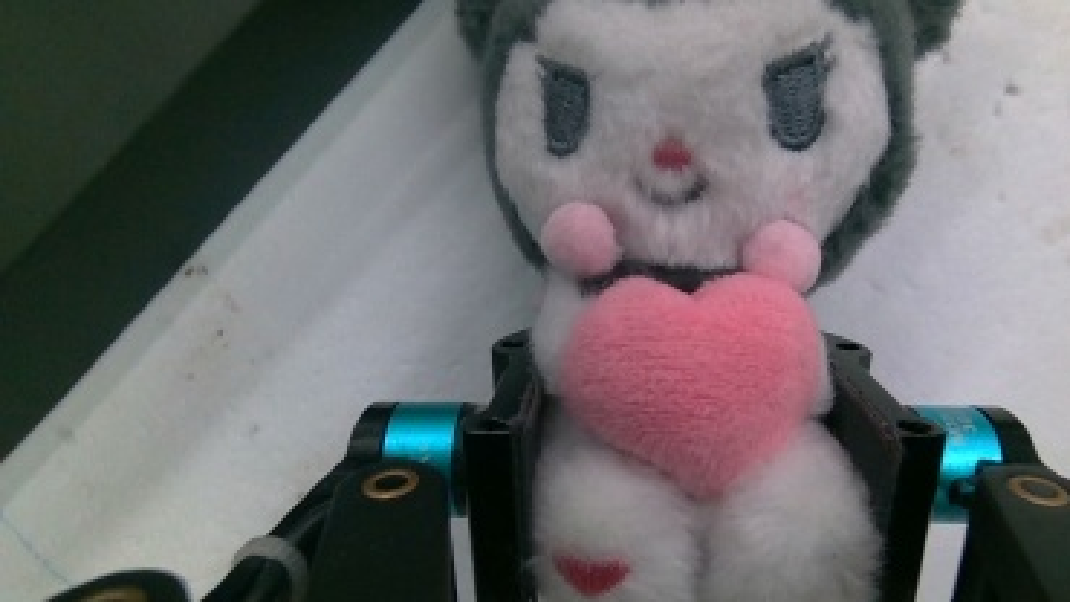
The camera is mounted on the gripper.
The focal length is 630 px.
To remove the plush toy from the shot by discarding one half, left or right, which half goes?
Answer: right
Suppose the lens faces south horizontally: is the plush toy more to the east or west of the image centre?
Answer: west
